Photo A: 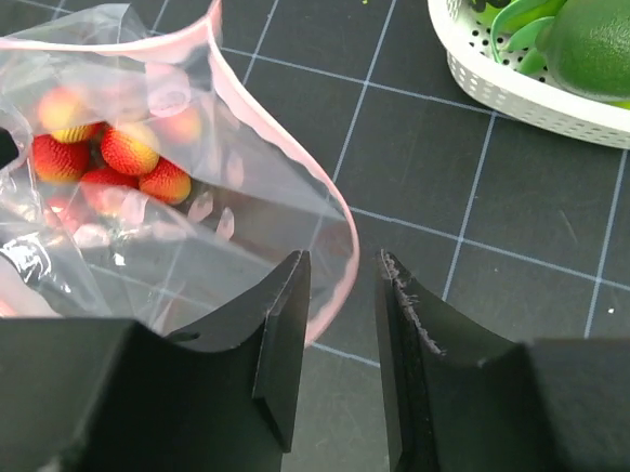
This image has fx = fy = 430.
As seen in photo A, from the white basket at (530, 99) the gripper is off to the left.
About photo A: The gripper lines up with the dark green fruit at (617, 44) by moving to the right.
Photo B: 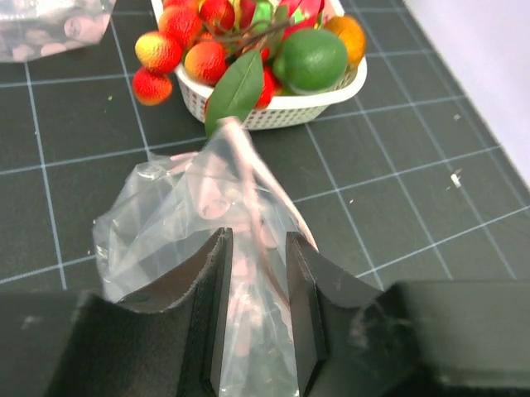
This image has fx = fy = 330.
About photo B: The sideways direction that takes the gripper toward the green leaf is left.
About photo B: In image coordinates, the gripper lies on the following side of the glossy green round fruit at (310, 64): left.
